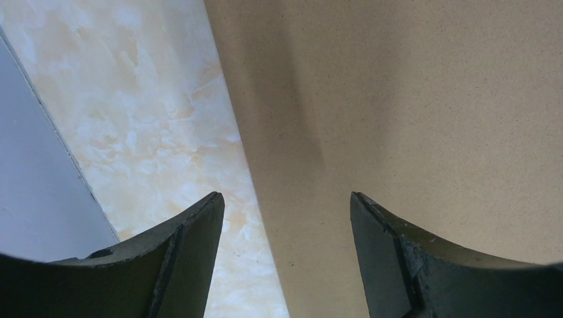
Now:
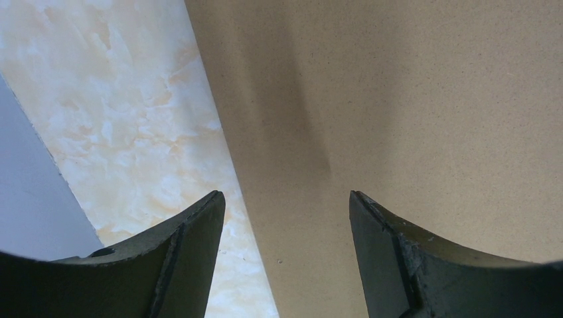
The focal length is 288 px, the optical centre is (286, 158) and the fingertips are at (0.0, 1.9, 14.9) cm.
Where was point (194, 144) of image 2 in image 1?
[213, 154]
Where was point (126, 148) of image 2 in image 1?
[149, 156]
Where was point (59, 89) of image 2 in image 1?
[87, 102]
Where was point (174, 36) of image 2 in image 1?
[198, 56]
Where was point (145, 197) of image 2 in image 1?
[164, 202]
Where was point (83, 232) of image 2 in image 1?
[102, 234]
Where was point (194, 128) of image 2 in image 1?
[214, 139]
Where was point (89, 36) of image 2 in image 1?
[118, 54]
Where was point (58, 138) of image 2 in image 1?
[84, 146]
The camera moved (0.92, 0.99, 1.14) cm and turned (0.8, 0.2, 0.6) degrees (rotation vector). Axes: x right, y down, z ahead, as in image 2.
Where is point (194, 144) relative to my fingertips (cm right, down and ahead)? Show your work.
Match in image 1: (213, 154)
Lens distortion: small
Corrected for the turn = (213, 154) rotated by (-0.8, -0.2, -0.6) degrees = (212, 159)
Shift in x = 212 - 194 = 18 px
Pixels from centre = 212 - 286 = -74 px
Depth = (focal length * move right - pixels from centre * move ahead) / shift = (288 * 0.92 - (-74) * 1.14) / 18 = (264.96 - (-84.36)) / 18 = 349.32 / 18 = 19.4 cm
Right of the camera = (x - centre x) * depth / focal length = (194 - 286) * 19.4 / 288 = -6.2 cm
Down from the camera = (y - centre y) * depth / focal length = (144 - 158) * 19.4 / 288 = -0.9 cm
From the fingertips = (right, down, depth) - fingertips = (-6.2, -0.9, 19.4) - (0.0, 1.9, 14.9) = (-6.2, -2.8, 4.5) cm
If I closed now, would that point be between the fingertips? no
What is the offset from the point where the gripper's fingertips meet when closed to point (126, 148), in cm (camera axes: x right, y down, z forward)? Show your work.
Match in image 1: (149, 156)
Lens distortion: small
Corrected for the turn = (149, 156) rotated by (-0.8, -0.2, -0.6) degrees = (148, 161)
Shift in x = 148 - 126 = 22 px
Pixels from centre = 148 - 286 = -138 px
Depth = (focal length * move right - pixels from centre * move ahead) / shift = (288 * 0.92 - (-138) * 1.14) / 22 = (264.96 - (-157.32)) / 22 = 422.28 / 22 = 19.2 cm
Right of the camera = (x - centre x) * depth / focal length = (126 - 286) * 19.2 / 288 = -10.7 cm
Down from the camera = (y - centre y) * depth / focal length = (148 - 158) * 19.2 / 288 = -0.7 cm
From the fingertips = (right, down, depth) - fingertips = (-10.7, -0.7, 19.2) - (0.0, 1.9, 14.9) = (-10.7, -2.6, 4.3) cm
If I closed now, would that point be between the fingertips? no
